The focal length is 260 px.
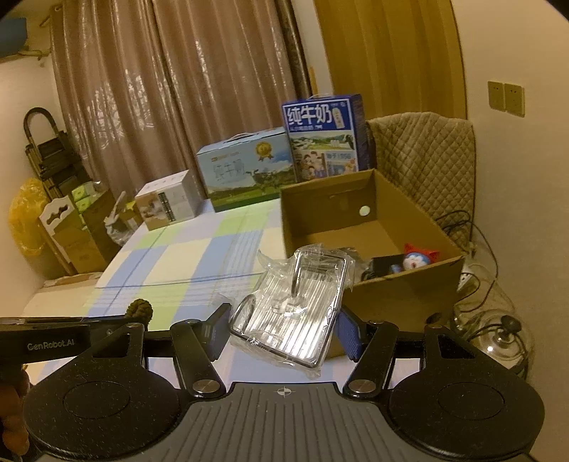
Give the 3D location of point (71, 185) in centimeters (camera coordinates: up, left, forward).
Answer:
(47.4, 163.5, 154.9)

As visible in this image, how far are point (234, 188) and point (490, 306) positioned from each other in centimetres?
87.8

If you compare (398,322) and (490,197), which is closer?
(398,322)

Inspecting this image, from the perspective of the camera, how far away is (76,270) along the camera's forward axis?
1264mm

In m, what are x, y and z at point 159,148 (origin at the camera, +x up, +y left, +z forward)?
(0.678, 0.852, 1.611)

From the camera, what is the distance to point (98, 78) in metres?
1.262

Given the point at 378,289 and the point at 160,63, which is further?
the point at 160,63

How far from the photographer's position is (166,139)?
1587 mm

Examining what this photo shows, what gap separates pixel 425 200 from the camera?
0.824 meters

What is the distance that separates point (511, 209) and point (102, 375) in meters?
0.949

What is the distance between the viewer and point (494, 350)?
0.397 metres

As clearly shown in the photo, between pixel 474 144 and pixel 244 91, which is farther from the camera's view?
pixel 244 91

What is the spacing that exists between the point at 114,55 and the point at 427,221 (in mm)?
2074

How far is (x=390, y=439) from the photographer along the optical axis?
39mm

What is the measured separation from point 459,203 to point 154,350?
3.366 ft

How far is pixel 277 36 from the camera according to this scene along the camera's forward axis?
1185mm

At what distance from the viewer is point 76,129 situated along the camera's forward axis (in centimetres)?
150.2

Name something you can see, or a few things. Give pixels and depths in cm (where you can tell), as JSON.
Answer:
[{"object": "open cardboard box", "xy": [402, 302], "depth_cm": 29.1}, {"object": "yellow bag", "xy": [28, 220]}, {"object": "quilted chair", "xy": [427, 160], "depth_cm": 76.2}, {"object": "glass lid", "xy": [498, 331]}]
